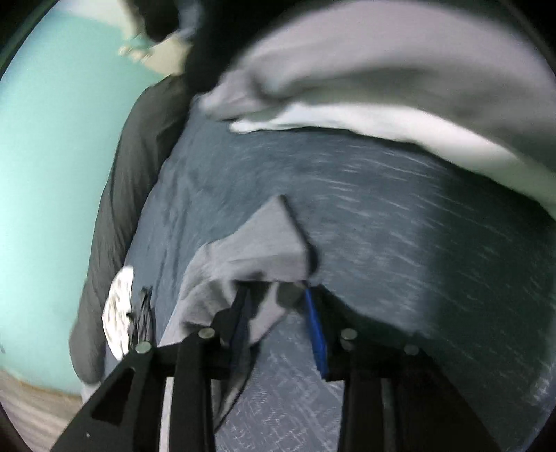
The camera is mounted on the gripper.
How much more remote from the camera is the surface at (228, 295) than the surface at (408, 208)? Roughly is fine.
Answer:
~52 mm
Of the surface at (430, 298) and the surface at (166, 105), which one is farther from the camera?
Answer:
the surface at (166, 105)
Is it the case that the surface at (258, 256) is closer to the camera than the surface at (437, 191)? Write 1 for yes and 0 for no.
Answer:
0
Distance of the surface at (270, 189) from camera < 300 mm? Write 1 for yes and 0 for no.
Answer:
1
